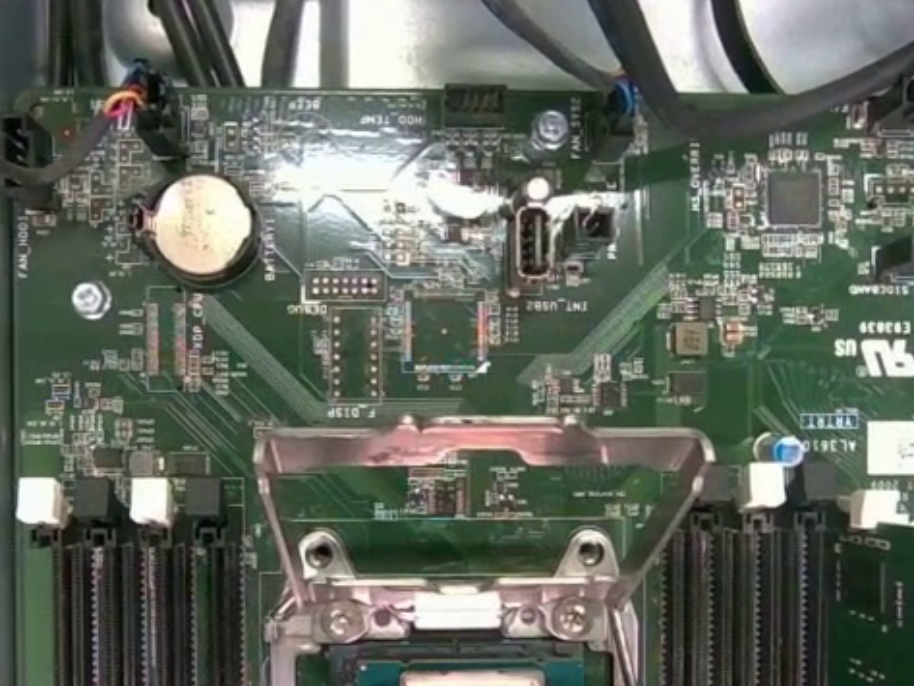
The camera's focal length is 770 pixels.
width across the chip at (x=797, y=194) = 0.011 metres.
